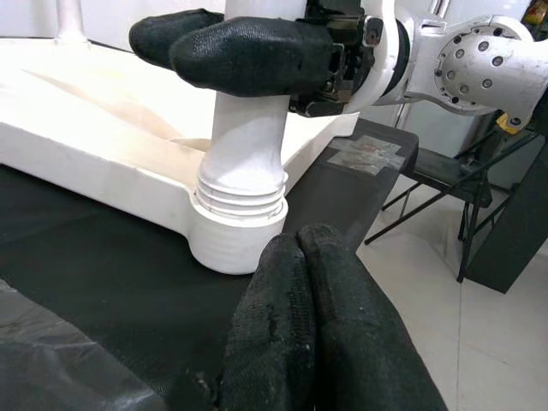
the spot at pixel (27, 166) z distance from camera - 25.5 cm
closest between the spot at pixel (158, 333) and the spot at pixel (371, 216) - the spot at pixel (158, 333)
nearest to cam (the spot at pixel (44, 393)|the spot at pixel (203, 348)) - the spot at pixel (44, 393)
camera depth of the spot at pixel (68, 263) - 18.9 cm
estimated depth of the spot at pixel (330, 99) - 17.9 cm
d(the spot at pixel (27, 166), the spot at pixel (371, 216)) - 27.8 cm
